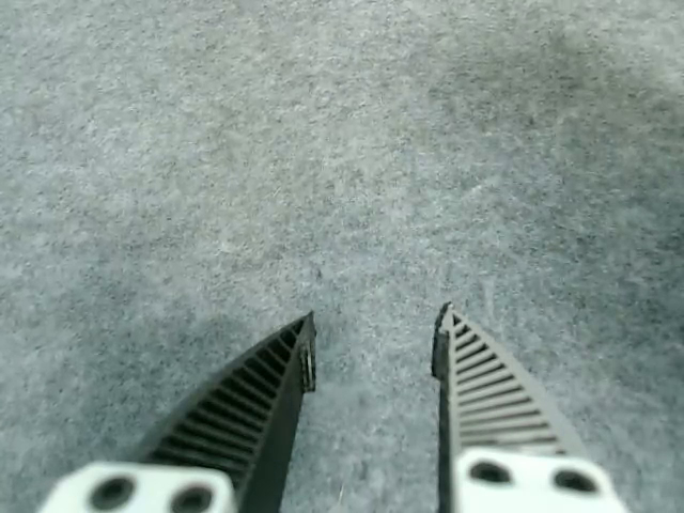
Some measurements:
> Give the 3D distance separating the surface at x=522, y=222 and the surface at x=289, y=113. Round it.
About 5 in.
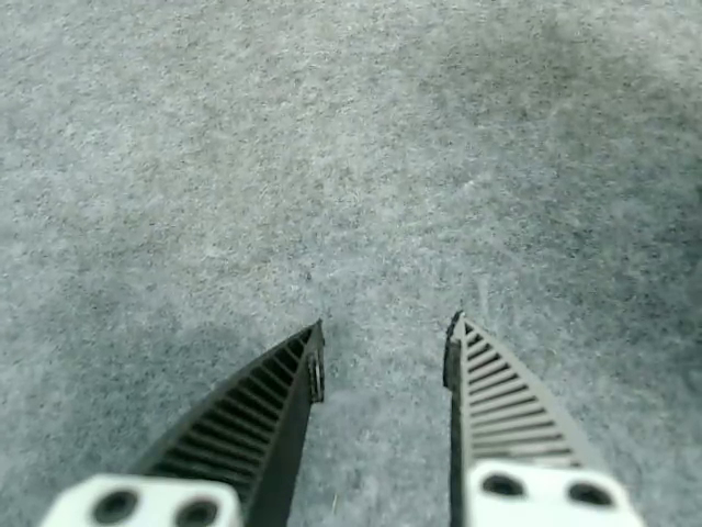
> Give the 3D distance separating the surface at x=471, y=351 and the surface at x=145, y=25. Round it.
About 11 in.
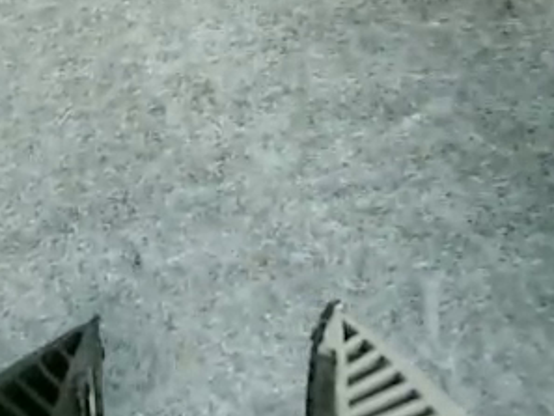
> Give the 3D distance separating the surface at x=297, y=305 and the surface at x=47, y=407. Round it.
About 3 in.
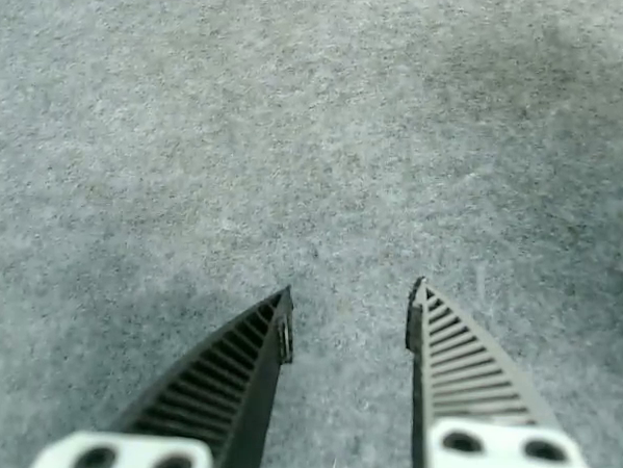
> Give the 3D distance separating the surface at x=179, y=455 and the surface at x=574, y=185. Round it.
About 7 in.
